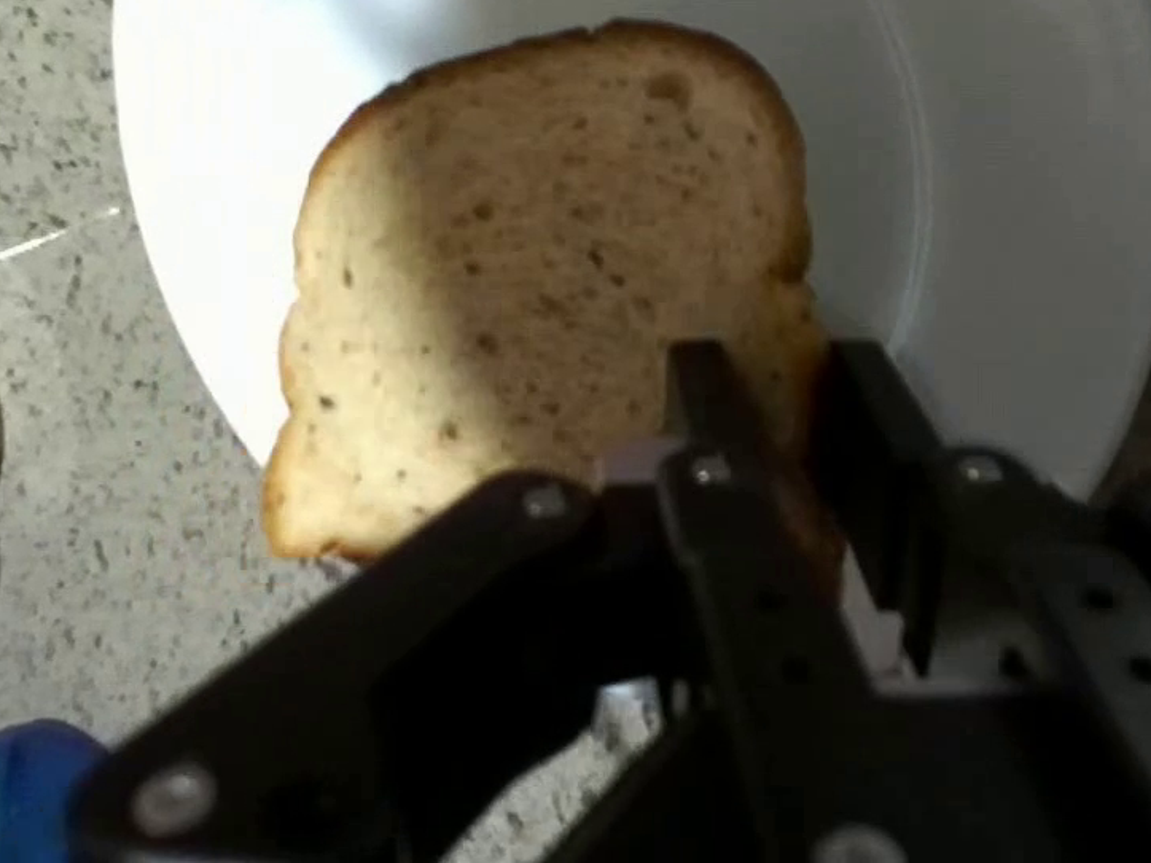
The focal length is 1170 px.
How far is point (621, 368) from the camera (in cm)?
16.3
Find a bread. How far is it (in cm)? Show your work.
Pixel: (556, 212)
Edges: (280, 342), (804, 206)
Size in pixels = √((804 - 280)² + (342 - 206)²) = 541 px
Actual size ≈ 8.1 cm
Depth = focal length · actual size / size in pixels = 1170 · 8.1 / 541 = 17.5 cm
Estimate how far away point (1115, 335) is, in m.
0.186
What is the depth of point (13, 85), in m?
0.316
